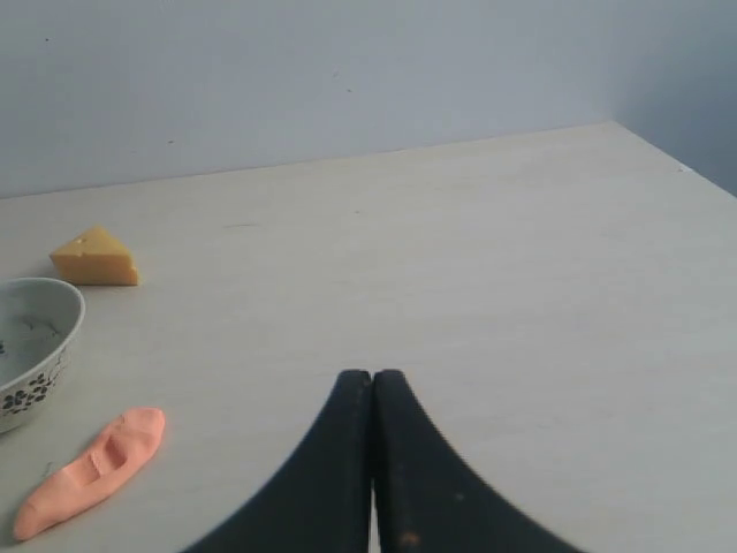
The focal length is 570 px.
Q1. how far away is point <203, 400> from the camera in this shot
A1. Around 0.369 m

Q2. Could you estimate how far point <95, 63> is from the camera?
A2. Around 0.584 m

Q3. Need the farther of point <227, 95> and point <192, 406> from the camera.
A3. Point <227, 95>

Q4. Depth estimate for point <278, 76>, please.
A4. Around 0.617 m

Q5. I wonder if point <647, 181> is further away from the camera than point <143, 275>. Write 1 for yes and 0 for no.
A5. 1

